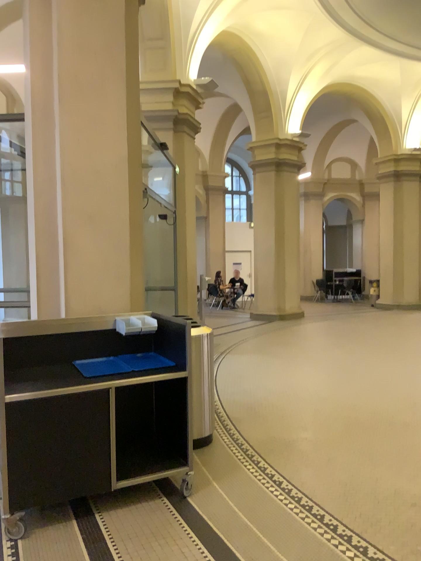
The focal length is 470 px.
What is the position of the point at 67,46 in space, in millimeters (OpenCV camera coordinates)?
(-1100, -1788, 3596)

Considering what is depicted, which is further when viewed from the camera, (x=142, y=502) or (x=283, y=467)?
(x=283, y=467)

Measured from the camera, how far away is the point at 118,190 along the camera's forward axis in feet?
12.5

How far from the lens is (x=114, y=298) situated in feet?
12.6

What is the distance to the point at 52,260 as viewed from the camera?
3.79 metres

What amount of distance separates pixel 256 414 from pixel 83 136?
3063 mm

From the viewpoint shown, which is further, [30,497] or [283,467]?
[283,467]

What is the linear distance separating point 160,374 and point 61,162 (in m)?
1.86

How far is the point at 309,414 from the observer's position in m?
4.69

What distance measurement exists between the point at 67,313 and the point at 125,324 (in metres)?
0.47

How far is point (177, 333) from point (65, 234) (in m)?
1.22

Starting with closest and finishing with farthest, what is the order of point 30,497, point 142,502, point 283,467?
point 30,497 < point 142,502 < point 283,467

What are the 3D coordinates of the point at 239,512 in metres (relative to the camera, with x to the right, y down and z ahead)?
(0.17, 1.47, 2.94)

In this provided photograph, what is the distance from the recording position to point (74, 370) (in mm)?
3287

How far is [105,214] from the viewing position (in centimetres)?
377

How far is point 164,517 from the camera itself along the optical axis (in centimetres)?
291

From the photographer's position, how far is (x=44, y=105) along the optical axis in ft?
12.2

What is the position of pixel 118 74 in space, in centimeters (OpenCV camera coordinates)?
(-75, -165, 378)

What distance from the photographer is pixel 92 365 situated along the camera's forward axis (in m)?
3.33

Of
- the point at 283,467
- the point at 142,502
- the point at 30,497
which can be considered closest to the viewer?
the point at 30,497

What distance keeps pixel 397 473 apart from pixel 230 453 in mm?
1274

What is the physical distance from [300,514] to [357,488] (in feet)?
1.82
